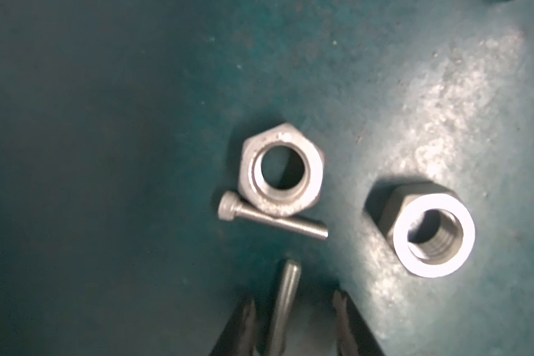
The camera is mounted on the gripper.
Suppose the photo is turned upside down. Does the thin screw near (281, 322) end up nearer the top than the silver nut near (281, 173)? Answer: yes
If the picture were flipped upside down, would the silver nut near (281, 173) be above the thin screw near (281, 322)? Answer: no
